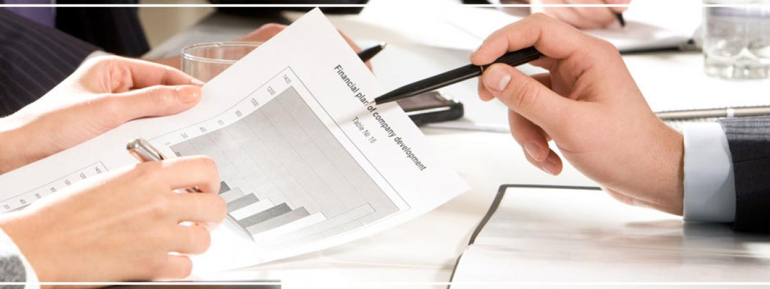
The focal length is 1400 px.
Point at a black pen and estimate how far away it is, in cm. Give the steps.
Position in the image: (455, 76)
Opposite edges: (374, 101), (538, 51)
Span in pixels = √((538 - 374)² + (101 - 51)²) = 171 px
True span ≈ 12.5 cm
Distance from the camera = focal length × true span / span in pixels = 1400 × 12.5 / 171 = 102.3 cm
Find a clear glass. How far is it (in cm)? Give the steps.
Position in the image: (213, 58)
Opposite edges: (181, 66), (261, 43)
Span in pixels = √((261 - 181)² + (66 - 43)²) = 83 px
True span ≈ 6.8 cm
Distance from the camera = focal length × true span / span in pixels = 1400 × 6.8 / 83 = 114.7 cm
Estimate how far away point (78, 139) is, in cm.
100.5
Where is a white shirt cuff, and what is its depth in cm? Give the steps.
Position in the image: (708, 174)
Opposite edges: (704, 122), (712, 221)
Span in pixels = √((712 - 704)² + (221 - 122)²) = 99 px
True span ≈ 7.5 cm
Distance from the camera = focal length × true span / span in pixels = 1400 × 7.5 / 99 = 106.1 cm
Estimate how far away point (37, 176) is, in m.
0.98
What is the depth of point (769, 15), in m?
1.51
